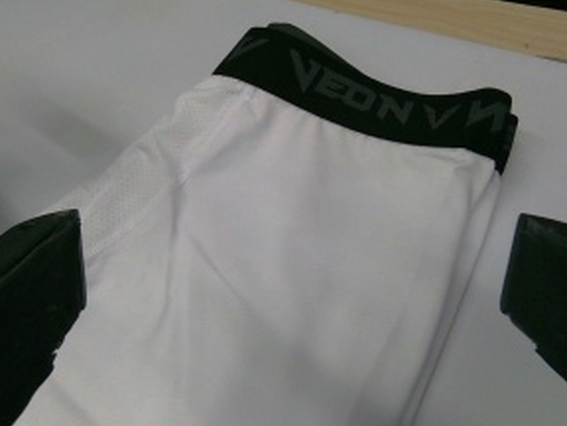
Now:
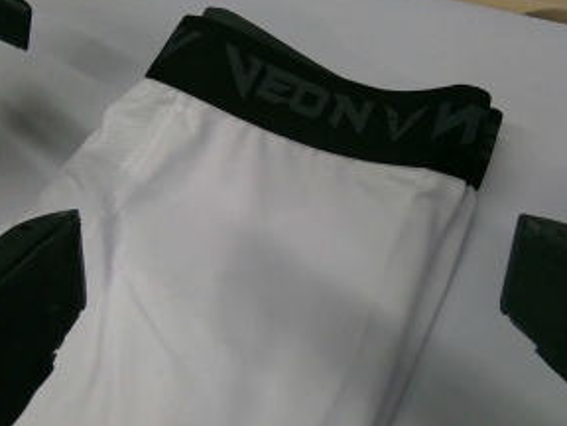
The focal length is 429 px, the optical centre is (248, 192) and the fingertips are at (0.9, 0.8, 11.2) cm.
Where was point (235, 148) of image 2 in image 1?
[295, 131]
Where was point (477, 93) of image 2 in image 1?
[502, 95]
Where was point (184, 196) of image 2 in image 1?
[249, 168]
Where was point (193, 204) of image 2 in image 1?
[255, 177]
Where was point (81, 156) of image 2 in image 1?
[154, 133]
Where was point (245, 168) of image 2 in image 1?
[304, 147]
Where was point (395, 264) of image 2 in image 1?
[438, 225]
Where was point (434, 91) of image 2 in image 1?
[463, 95]
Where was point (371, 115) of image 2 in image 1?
[412, 111]
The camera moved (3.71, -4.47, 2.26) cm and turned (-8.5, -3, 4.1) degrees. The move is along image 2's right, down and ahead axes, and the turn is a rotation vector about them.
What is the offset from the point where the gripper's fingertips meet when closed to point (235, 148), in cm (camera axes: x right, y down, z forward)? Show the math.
Match in image 1: (295, 131)
Lens distortion: small
With the camera's turn undone = (295, 131) rotated by (8.5, 3, -4.1) degrees = (313, 59)
Disparity in y = 59 - 148 = -89 px
Pixels from centre = 59 - 192 = -133 px
Depth = (focal length × move down - pixels from centre × move ahead) / disparity = (429 × (-4.47) - (-133) × 2.26) / (-89) = (-1917.63 - (-300.58)) / (-89) = -1617.05 / (-89) = 18.2 cm
Right of the camera = (x - centre x) × depth / focal length = (235 - 248) × 18.2 / 429 = -0.6 cm
Down from the camera = (y - centre y) × depth / focal length = (148 - 192) × 18.2 / 429 = -1.9 cm
From the fingertips = (right, down, depth) - fingertips = (-0.6, -1.9, 18.2) - (0.9, 0.8, 11.2) = (-1.5, -2.7, 7.0) cm
Between the fingers? no
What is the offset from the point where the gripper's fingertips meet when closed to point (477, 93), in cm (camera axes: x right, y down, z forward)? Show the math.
Match in image 1: (502, 95)
Lens distortion: small
With the camera's turn undone = (502, 95) rotated by (8.5, 3, -4.1) degrees = (537, 0)
Disparity in y = 0 - 93 = -93 px
Pixels from centre = 0 - 192 = -192 px
Depth = (focal length × move down - pixels from centre × move ahead) / disparity = (429 × (-4.47) - (-192) × 2.26) / (-93) = (-1917.63 - (-433.92)) / (-93) = -1483.71 / (-93) = 16.0 cm
Right of the camera = (x - centre x) × depth / focal length = (477 - 248) × 16.0 / 429 = 8.5 cm
Down from the camera = (y - centre y) × depth / focal length = (93 - 192) × 16.0 / 429 = -3.7 cm
From the fingertips = (right, down, depth) - fingertips = (8.5, -3.7, 16.0) - (0.9, 0.8, 11.2) = (7.6, -4.5, 4.8) cm
Between the fingers? no
